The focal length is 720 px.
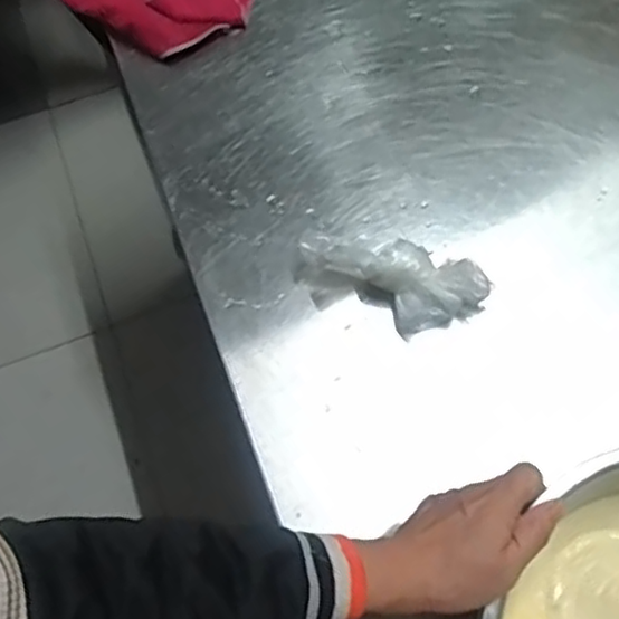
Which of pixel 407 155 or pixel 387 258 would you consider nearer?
pixel 387 258

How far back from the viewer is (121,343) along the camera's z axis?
1.494m

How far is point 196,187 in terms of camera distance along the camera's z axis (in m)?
0.682

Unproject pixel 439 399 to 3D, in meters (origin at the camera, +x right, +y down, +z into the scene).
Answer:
(0.111, 0.076, 0.612)

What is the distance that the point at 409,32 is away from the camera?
741 millimetres

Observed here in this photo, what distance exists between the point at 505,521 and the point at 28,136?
1535 millimetres

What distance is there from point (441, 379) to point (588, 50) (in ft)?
1.234

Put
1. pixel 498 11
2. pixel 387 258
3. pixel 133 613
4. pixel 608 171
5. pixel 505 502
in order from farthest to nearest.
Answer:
pixel 498 11 > pixel 608 171 > pixel 387 258 > pixel 505 502 > pixel 133 613

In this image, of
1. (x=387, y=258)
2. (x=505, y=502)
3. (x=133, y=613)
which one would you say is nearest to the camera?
(x=133, y=613)

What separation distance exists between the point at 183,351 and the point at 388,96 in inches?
36.68

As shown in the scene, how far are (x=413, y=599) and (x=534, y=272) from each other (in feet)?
1.078

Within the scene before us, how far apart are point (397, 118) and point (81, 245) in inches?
43.53

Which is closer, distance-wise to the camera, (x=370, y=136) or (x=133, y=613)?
(x=133, y=613)

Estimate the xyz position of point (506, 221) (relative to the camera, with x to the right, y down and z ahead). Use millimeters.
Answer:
(184, -82, 658)

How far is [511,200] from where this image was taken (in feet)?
2.178

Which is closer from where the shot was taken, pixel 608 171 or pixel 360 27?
pixel 608 171

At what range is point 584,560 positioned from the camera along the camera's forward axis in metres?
0.506

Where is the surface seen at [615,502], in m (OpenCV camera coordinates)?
(0.217, 0.136, 0.508)

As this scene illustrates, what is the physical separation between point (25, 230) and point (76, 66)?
0.417m

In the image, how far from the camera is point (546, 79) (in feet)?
2.306

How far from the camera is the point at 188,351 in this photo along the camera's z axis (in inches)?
60.10

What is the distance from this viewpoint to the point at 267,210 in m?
0.669

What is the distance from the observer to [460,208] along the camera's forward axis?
2.186 ft
